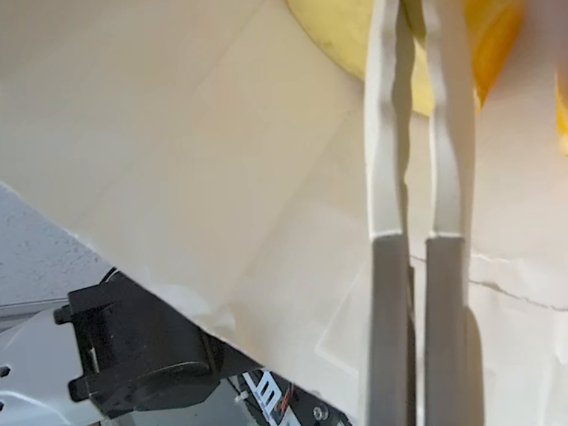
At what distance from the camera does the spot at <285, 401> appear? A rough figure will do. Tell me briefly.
Approximately 0.43 m.
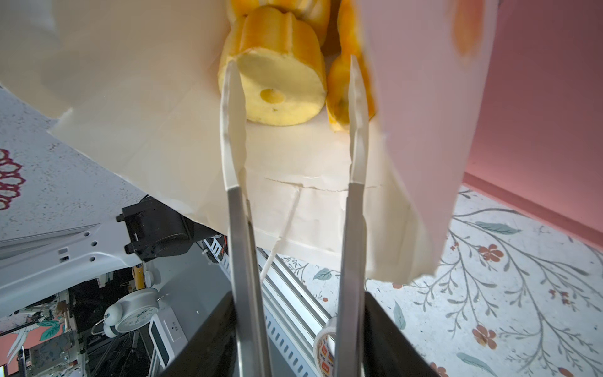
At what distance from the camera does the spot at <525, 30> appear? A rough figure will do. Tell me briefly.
Approximately 0.16 m.
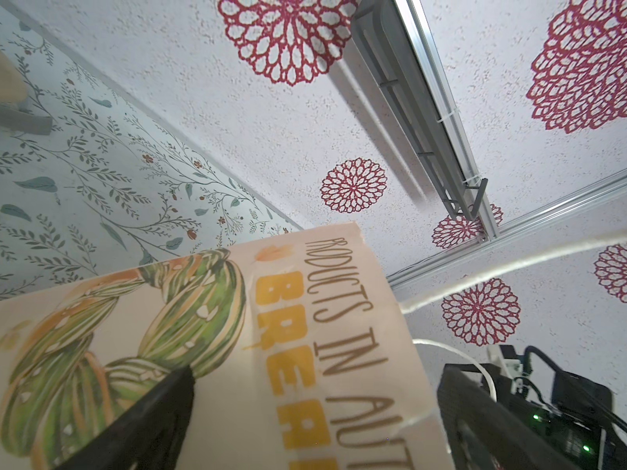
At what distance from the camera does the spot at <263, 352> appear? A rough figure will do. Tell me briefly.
Approximately 0.09 m.
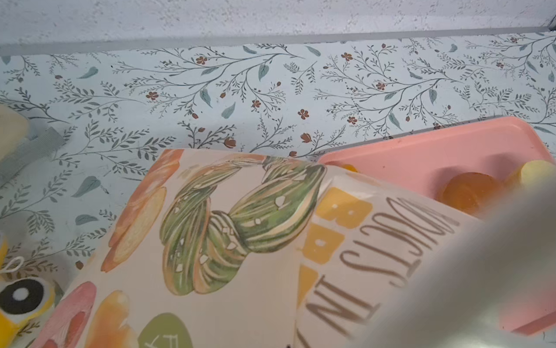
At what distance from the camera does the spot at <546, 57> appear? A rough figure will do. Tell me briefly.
Approximately 0.57 m.
